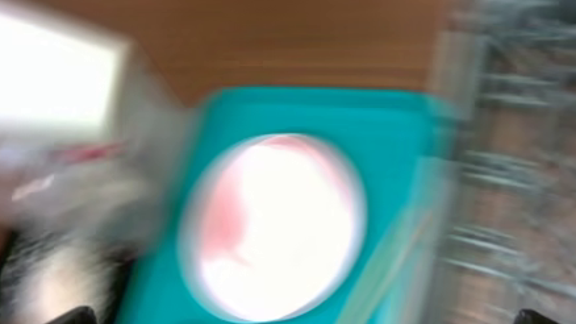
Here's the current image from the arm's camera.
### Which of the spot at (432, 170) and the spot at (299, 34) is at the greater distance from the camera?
the spot at (299, 34)

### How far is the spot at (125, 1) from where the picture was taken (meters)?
about 0.759 meters

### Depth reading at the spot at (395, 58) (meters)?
about 0.438 meters

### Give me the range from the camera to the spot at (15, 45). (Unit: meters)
about 0.244 meters

